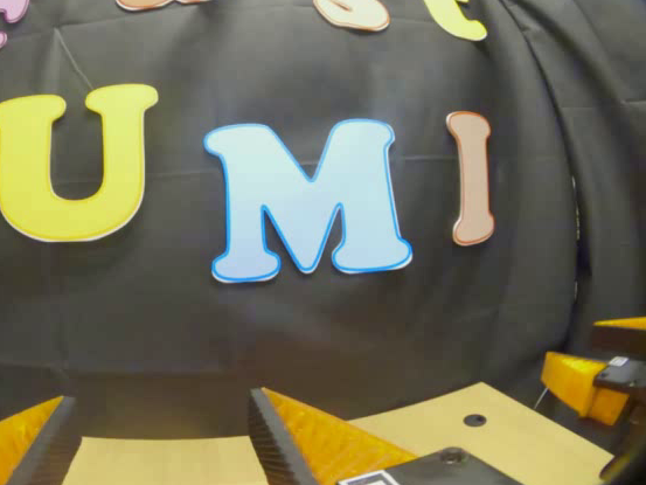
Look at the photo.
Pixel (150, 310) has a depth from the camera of 64.7 centimetres.
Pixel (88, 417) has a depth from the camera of 58.9 centimetres.
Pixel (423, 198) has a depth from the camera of 87.1 centimetres.
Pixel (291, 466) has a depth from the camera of 9.7 centimetres.
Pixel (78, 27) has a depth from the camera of 61.4 centimetres.
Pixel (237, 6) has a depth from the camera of 74.4 centimetres.
